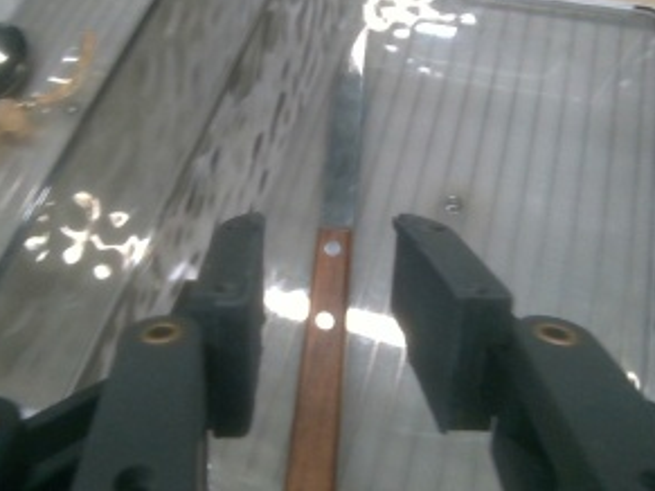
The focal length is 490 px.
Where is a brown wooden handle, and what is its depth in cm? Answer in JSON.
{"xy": [313, 449], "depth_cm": 16.3}
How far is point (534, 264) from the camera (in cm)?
18.3
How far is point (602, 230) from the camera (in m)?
0.19
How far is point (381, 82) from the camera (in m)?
0.23
